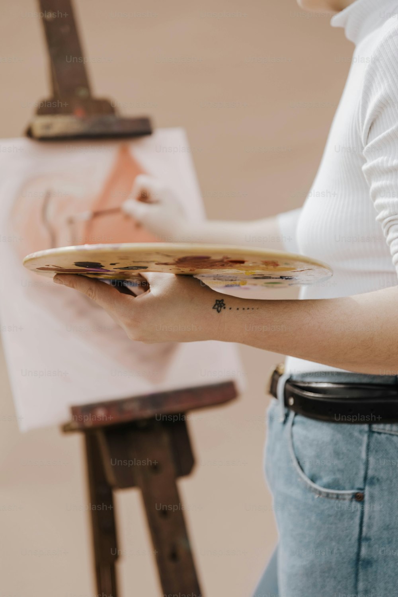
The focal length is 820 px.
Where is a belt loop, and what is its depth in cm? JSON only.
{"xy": [281, 395], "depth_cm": 112.5}
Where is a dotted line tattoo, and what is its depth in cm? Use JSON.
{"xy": [223, 305], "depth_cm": 98.2}
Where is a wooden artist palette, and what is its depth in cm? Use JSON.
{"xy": [181, 264], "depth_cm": 88.8}
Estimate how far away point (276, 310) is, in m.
0.976
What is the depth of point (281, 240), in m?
1.371
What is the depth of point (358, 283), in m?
1.035
